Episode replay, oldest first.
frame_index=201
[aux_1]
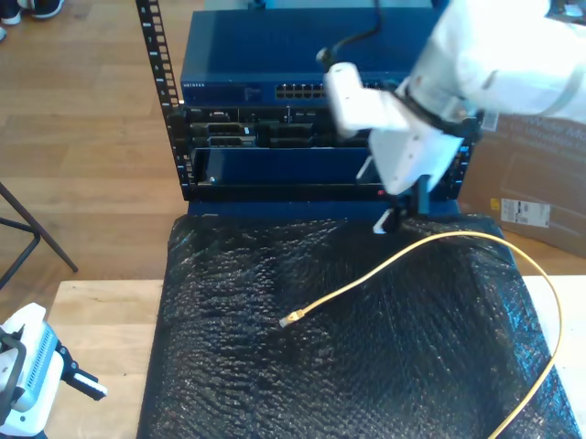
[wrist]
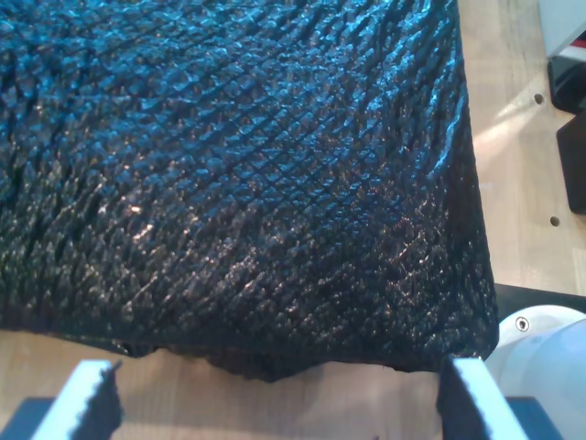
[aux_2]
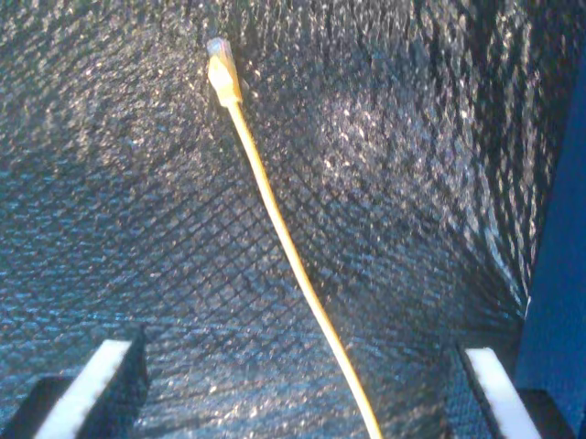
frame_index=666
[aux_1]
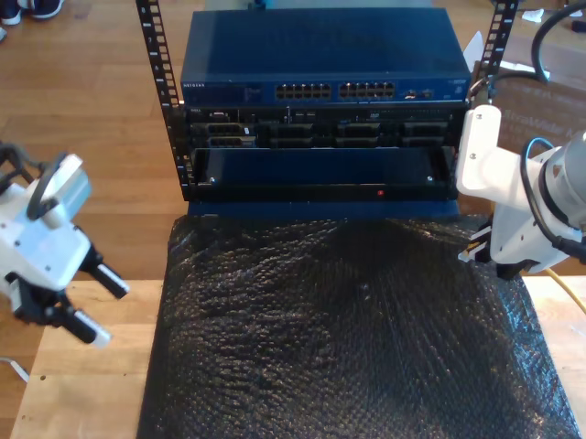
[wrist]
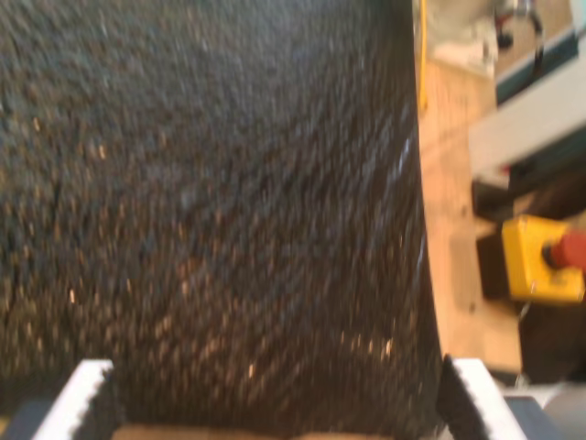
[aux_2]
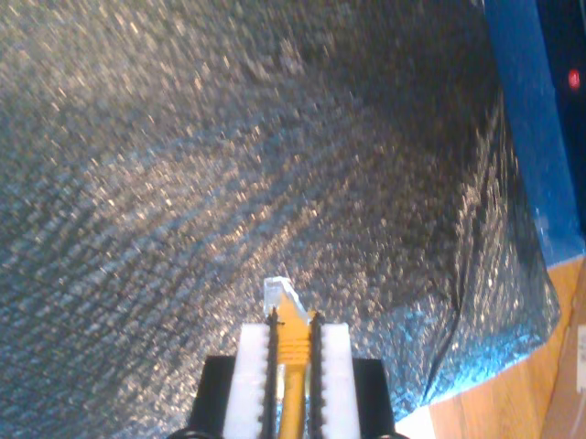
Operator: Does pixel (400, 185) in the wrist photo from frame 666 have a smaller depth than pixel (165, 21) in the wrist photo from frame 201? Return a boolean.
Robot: False
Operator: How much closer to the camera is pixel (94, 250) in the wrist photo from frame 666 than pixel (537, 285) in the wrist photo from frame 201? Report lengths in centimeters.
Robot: 6.0
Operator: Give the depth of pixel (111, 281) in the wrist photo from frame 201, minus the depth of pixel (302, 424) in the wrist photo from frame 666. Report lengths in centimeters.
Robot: -10.8
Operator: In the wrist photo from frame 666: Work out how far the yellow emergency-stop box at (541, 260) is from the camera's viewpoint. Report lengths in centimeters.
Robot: 50.2
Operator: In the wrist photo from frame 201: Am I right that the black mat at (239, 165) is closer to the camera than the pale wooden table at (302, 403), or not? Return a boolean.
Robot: True
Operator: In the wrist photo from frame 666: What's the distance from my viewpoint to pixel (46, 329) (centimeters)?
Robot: 28.2
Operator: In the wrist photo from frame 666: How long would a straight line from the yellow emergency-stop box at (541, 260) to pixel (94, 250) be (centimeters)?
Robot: 38.5
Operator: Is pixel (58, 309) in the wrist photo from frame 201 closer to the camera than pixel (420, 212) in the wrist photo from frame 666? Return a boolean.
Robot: True
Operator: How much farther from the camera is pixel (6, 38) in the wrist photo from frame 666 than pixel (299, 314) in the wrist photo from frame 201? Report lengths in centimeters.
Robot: 10.7
